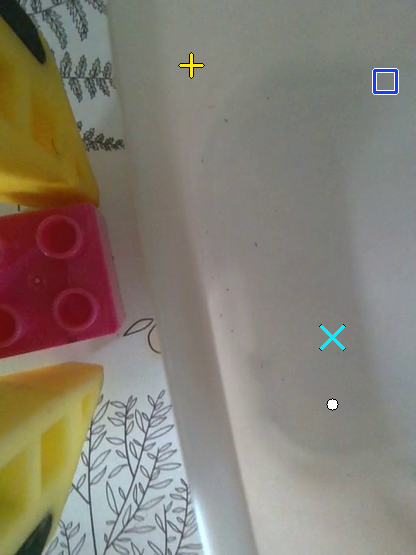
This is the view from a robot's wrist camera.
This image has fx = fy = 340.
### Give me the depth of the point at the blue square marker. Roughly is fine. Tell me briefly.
The point at the blue square marker sits about 11 centimetres away.

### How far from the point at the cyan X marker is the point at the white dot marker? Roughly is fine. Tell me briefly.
Best guess: 2 centimetres.

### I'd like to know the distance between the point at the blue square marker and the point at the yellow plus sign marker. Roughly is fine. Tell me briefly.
Best guess: 6 centimetres.

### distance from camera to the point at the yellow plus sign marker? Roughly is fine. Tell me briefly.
The point at the yellow plus sign marker sits about 10 centimetres away.

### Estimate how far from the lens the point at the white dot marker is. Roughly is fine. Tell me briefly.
10 centimetres or so.

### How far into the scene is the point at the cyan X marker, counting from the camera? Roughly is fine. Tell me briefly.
Its depth is about 10 centimetres.

